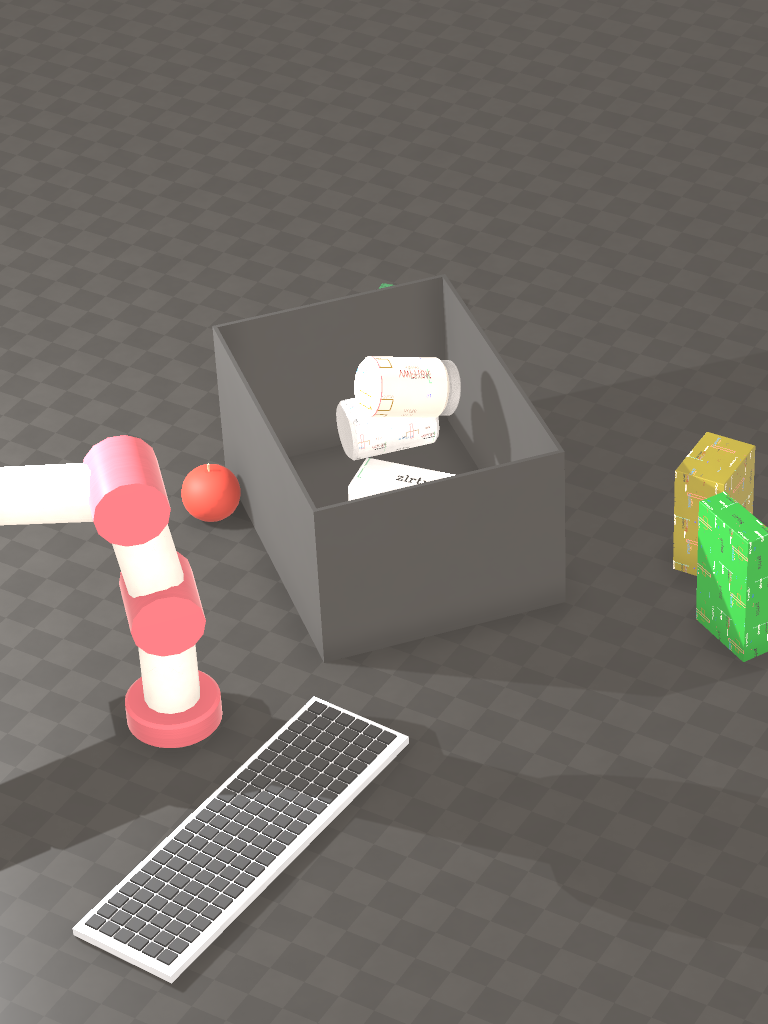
The range from the camera to the keyboard located at <240, 839> is three hundred twenty-eight centimetres.
The range from the camera to the surface at <630, 541> is three hundred sixty-eight centimetres.
The range from the camera to the box located at <733, 576> is three hundred forty-five centimetres.
The range from the camera to the jar located at <407, 387> is three hundred sixty centimetres.
